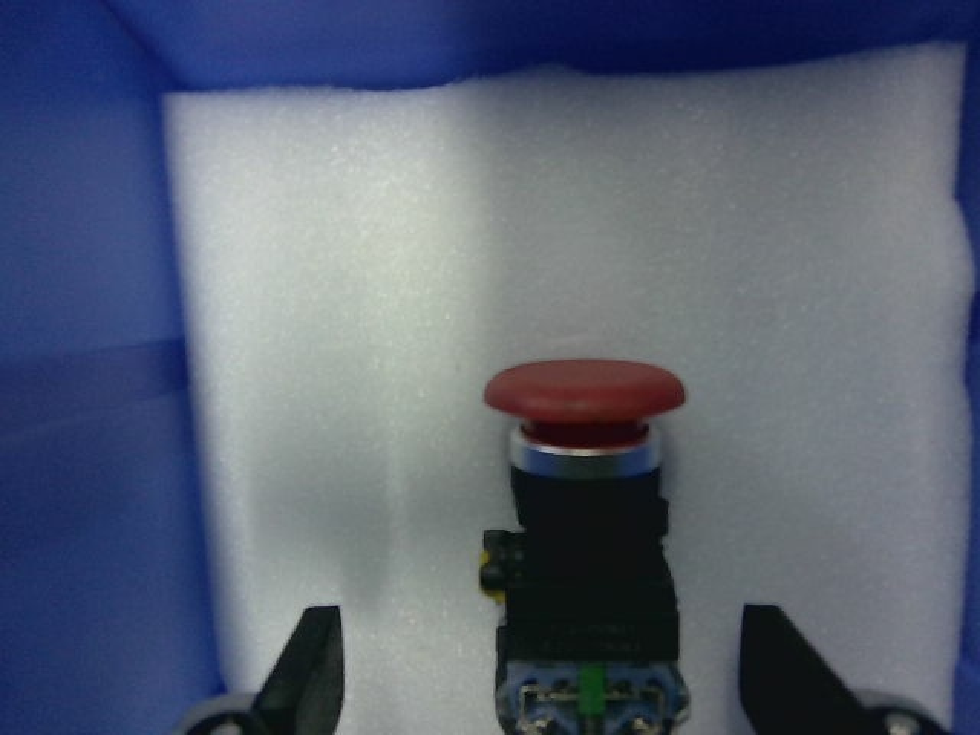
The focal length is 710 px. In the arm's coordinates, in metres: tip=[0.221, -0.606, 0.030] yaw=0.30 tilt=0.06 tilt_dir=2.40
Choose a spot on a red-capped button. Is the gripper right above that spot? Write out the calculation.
Red-capped button: at (585, 506)
Going straight down, the gripper lands at: (549, 625)
Error right in the picture: about 0.005 m
Error up in the picture: about 0.034 m
Picture right, in the arm's axes = (cos(yaw), sin(yaw)) = (cos(0.30), sin(0.30)) = (0.955, 0.296)
Picture up, in the arm's axes = (-sin(yaw), cos(yaw)) = (-0.296, 0.955)
Move = error right * picture right + error up * picture up = 0.005 * (0.955, 0.296) + 0.034 * (-0.296, 0.955) = (-0.005, 0.034) m
Goal = tip + move = (0.221, -0.606) + (-0.005, 0.034) = (0.216, -0.572) m
Length of the move = sqrt((-0.005)^2 + 0.034^2) = 0.034 m
Lined up (within 0.02 m)? 0.034 >= 0.02, so no
